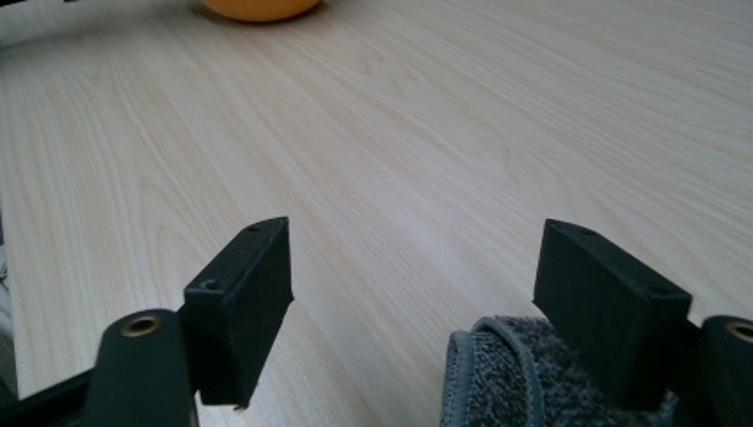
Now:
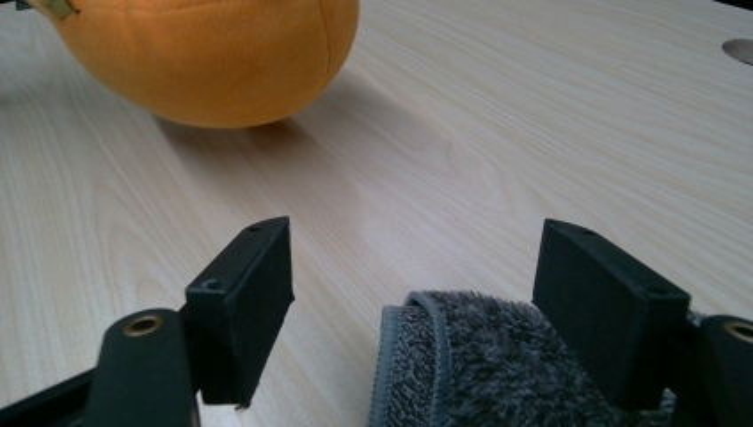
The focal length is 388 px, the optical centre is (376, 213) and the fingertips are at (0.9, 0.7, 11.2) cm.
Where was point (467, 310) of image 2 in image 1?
[550, 342]
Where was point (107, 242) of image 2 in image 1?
[144, 220]
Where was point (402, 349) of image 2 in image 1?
[479, 383]
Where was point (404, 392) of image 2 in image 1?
out of view
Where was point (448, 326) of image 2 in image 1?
[536, 363]
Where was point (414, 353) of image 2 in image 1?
[492, 387]
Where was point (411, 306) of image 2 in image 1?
[484, 333]
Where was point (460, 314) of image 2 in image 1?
[545, 347]
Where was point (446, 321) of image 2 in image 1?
[533, 356]
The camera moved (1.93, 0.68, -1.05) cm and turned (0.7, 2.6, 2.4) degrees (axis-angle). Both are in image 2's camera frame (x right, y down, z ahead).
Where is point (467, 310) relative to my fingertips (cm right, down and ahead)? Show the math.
In image 1: (550, 342)
Lens distortion: small
Corrected for the turn = (550, 342) rotated by (-0.7, -2.6, -2.4) degrees = (535, 338)
Parallax in x = 535 − 467 = 68 px
Pixels from centre = 535 − 376 = 159 px
Depth = (focal length × move right − pixels from centre × move ahead) ÷ parallax = (388 × 1.93 − 159 × (-1.05)) ÷ 68 = (748.84 − (-166.95)) ÷ 68 = 915.79 ÷ 68 = 13.5 cm
Right of the camera = (x − centre x) × depth ÷ focal length = (467 − 376) × 13.5 ÷ 388 = 3.2 cm
Down from the camera = (y − centre y) × depth ÷ focal length = (310 − 213) × 13.5 ÷ 388 = 3.4 cm
Offset = (right, down, depth) − fingertips = (3.2, 3.4, 13.5) − (0.9, 0.7, 11.2) = (2.3, 2.7, 2.3) cm
If I closed now, would that point be between the fingertips? no
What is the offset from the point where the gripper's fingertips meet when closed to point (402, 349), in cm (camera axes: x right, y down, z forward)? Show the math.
In image 1: (479, 383)
Lens distortion: small
Corrected for the turn = (479, 383) rotated by (-0.7, -2.6, -2.4) degrees = (468, 383)
Parallax in x = 468 − 402 = 66 px
Pixels from centre = 468 − 376 = 92 px
Depth = (focal length × move right − pixels from centre × move ahead) ÷ parallax = (388 × 1.93 − 92 × (-1.05)) ÷ 66 = (748.84 − (-96.6)) ÷ 66 = 845.44 ÷ 66 = 12.8 cm
Right of the camera = (x − centre x) × depth ÷ focal length = (402 − 376) × 12.8 ÷ 388 = 0.9 cm
Down from the camera = (y − centre y) × depth ÷ focal length = (349 − 213) × 12.8 ÷ 388 = 4.5 cm
Offset = (right, down, depth) − fingertips = (0.9, 4.5, 12.8) − (0.9, 0.7, 11.2) = (0.0, 3.8, 1.6) cm
If I closed now, would that point be between the fingertips? no
